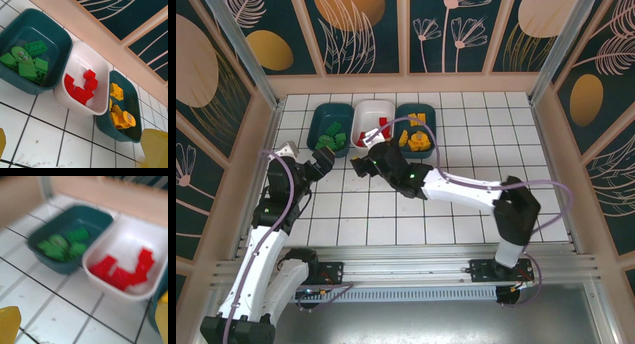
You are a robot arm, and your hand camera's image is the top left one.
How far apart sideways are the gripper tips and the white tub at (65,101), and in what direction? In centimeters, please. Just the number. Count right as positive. -1.9
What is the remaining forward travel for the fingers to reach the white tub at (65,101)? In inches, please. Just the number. 9.5
